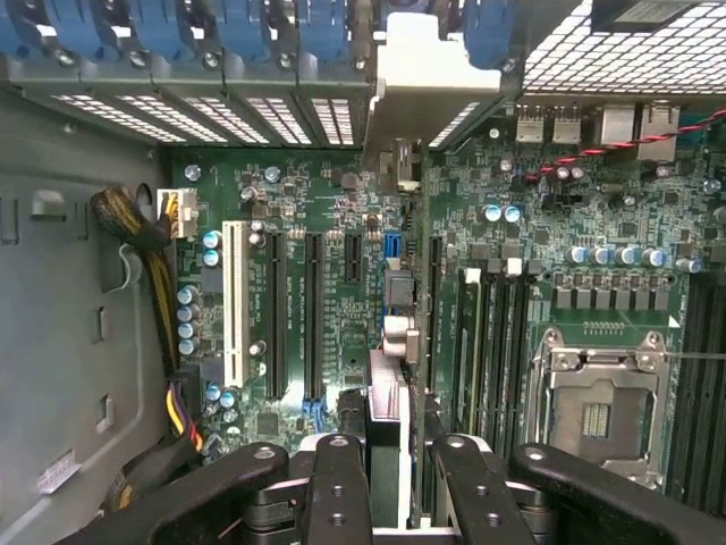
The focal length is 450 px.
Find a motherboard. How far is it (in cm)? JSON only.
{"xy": [563, 267], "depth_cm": 23.5}
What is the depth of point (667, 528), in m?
0.076
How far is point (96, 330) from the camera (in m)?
0.181
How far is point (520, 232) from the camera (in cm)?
23.2
